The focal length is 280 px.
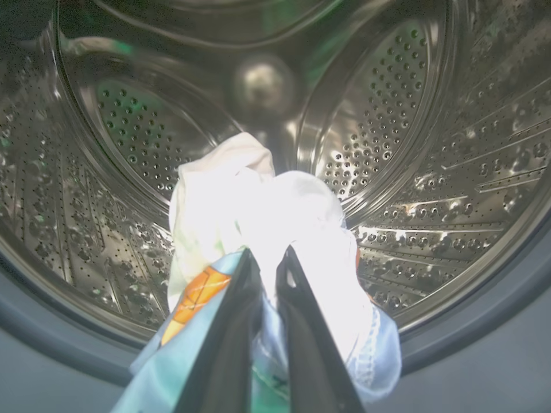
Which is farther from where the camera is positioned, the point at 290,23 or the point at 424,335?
the point at 290,23

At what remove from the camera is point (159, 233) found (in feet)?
1.367

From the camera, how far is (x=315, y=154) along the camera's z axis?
0.429 metres

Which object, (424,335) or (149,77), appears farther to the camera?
(149,77)

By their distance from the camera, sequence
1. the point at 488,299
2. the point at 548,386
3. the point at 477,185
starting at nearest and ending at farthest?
the point at 548,386 → the point at 488,299 → the point at 477,185

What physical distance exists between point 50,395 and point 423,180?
446 mm

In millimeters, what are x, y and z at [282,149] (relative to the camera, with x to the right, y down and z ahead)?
(9, -81, 413)

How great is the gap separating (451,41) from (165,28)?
0.354 m

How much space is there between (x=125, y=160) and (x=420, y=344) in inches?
16.51

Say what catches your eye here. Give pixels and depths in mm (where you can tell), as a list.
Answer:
- held garment [248, 195]
- steel drum [483, 143]: 324 mm

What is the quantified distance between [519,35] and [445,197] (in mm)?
181

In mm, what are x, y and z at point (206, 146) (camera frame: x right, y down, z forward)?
(-100, -87, 413)

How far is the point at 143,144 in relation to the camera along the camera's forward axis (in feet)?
1.336

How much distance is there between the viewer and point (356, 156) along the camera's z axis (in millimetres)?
440

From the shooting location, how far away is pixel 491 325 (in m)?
0.160

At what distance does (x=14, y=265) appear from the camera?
15.0 centimetres

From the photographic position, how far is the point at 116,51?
0.349m

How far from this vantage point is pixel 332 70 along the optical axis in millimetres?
375
